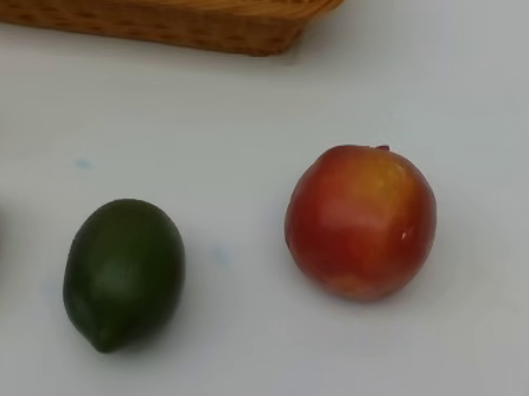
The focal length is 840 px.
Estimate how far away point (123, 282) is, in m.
0.385
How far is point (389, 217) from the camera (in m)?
0.400
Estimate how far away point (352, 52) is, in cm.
57.9
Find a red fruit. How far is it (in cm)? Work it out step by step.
Pixel: (359, 227)
Endpoints: (320, 283), (404, 158)
Apparent size = √((404 - 320)² + (283 - 158)²) = 151 px
Physical size ≈ 7.5 cm
Distance = focal length × physical size / apparent size = 840 × 7.5 / 151 = 41.7 cm
